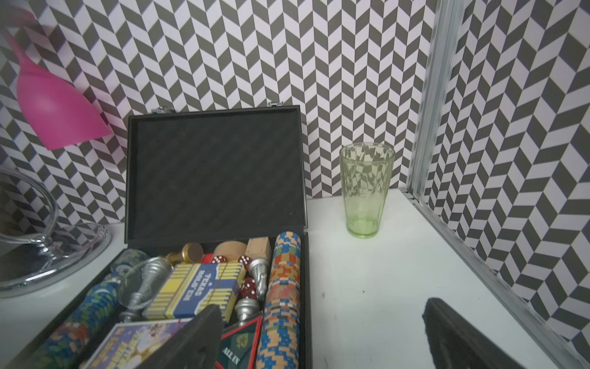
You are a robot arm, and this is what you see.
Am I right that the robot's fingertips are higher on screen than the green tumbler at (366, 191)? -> No.
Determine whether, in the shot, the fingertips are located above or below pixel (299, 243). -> In the shot, the fingertips are below pixel (299, 243).
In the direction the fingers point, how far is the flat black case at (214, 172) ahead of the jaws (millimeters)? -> Roughly 263 millimeters ahead of the tips.
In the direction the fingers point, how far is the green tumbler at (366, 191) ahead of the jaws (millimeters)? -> Roughly 219 millimeters ahead of the tips.
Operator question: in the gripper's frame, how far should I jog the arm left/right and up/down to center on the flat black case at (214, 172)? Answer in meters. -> It's 0.154 meters left and 0.044 meters down in the gripper's frame.
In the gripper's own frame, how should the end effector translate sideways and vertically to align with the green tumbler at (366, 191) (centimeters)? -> Aligning the claw with the green tumbler at (366, 191) in the gripper frame takes 9.3 centimeters right and 5.5 centimeters down.
